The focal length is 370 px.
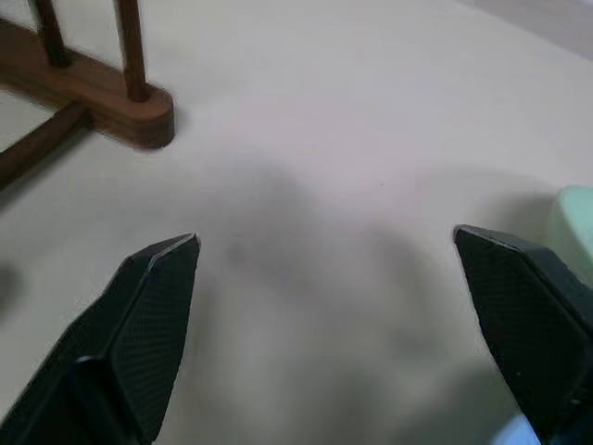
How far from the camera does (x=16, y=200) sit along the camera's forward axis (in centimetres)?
13.1

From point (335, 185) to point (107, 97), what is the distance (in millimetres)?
102

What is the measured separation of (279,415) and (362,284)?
54 millimetres

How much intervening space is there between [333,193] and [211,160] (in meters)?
0.055

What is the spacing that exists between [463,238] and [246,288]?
0.070 m

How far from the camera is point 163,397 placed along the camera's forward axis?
0.243 ft

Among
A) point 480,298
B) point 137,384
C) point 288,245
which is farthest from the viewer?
point 288,245

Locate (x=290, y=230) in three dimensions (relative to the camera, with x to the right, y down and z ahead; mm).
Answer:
(0, 3, 145)

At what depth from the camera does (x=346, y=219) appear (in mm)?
153

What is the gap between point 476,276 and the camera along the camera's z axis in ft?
0.299

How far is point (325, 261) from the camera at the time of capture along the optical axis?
0.139 metres

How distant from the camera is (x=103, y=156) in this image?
0.501 ft

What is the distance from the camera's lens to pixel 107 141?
15.7cm

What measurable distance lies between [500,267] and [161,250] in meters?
0.074

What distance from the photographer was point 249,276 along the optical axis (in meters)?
0.129

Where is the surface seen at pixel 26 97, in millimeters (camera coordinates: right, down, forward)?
(-118, -55, 160)

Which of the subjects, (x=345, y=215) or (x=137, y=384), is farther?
(x=345, y=215)

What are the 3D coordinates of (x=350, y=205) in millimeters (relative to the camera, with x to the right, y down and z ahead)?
(25, -7, 158)

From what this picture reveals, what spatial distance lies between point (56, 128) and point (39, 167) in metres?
0.017

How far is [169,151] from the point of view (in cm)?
16.0

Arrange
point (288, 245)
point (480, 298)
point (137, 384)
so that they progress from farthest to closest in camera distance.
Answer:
point (288, 245)
point (480, 298)
point (137, 384)

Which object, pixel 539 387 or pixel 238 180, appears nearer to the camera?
pixel 539 387
